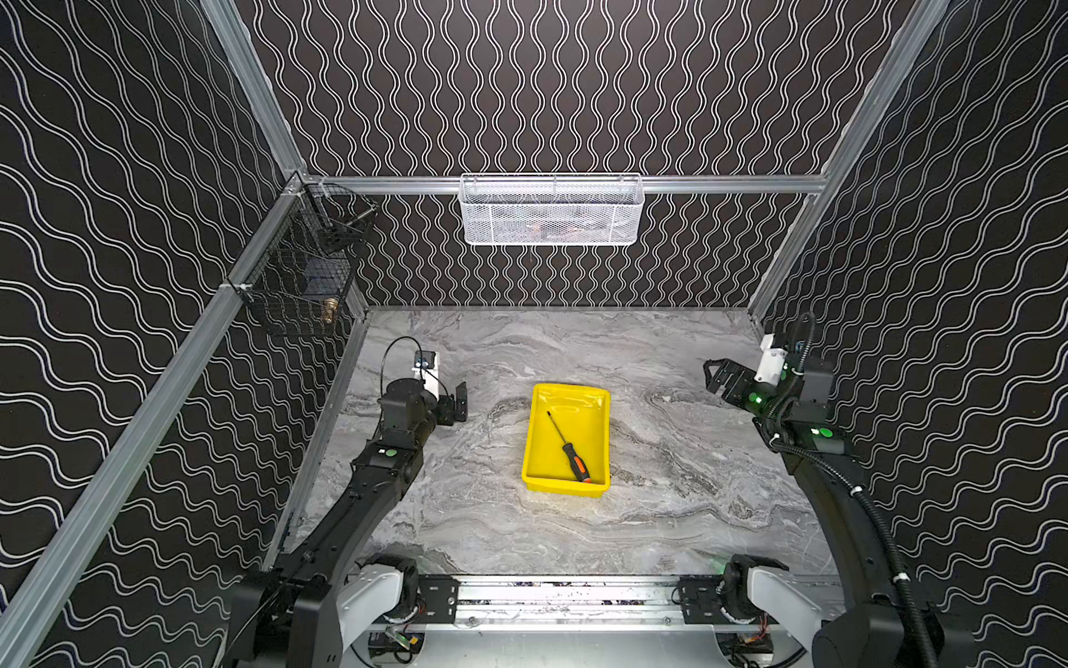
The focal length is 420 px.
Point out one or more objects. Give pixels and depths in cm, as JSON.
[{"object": "orange black handled screwdriver", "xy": [579, 466], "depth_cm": 89.4}, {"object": "yellow plastic bin", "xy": [582, 415], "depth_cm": 100.7}, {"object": "white wire mesh basket", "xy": [549, 210], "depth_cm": 61.7}, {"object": "black wire basket", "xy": [302, 281], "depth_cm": 93.8}]
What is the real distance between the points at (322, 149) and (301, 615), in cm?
89.7
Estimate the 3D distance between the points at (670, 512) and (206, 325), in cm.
91.2
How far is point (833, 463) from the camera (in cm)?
51.7
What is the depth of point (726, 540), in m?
0.832
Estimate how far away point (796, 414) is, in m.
0.594
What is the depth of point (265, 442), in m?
0.843
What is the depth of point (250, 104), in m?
0.807
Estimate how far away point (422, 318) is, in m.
1.208
